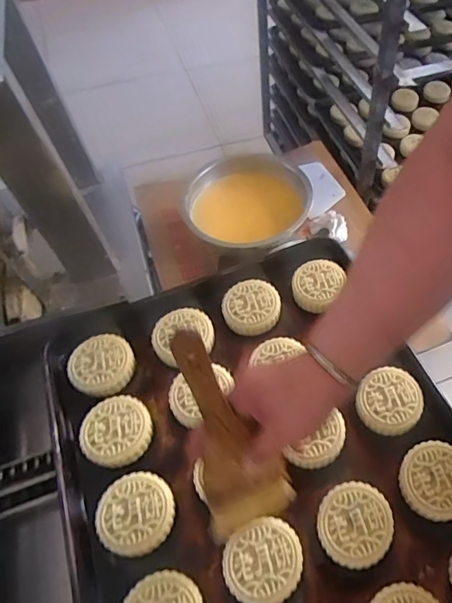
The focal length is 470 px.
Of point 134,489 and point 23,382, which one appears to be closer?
point 134,489

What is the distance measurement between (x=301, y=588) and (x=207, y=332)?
286 mm

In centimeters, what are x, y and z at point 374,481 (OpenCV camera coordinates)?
(15.6, 18.4, 48.1)

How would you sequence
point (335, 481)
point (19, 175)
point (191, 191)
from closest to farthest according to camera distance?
point (335, 481) → point (19, 175) → point (191, 191)

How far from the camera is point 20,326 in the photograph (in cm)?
61.3

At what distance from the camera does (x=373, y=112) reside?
0.874m

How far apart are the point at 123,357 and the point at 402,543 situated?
359 mm

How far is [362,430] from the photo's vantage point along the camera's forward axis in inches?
20.01

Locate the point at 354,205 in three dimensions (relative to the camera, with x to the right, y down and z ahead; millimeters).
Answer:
(258, -192, 905)

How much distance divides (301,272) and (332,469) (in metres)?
0.245

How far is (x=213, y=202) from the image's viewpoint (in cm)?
90.3

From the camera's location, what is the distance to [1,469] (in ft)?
1.844

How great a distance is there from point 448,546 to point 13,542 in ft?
1.462

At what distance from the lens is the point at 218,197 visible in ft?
2.960

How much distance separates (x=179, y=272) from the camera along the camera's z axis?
0.856 m

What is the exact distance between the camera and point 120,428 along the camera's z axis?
0.536 meters

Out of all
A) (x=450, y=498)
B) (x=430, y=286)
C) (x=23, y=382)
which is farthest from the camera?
(x=23, y=382)

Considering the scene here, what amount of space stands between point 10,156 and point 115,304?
20.1 cm

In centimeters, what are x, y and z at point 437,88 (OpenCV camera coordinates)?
(57.8, -58.3, 119.0)

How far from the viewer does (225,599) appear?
0.451m

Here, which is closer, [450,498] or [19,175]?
[450,498]

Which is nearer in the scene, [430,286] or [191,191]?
[430,286]

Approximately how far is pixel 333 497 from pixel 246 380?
165 mm
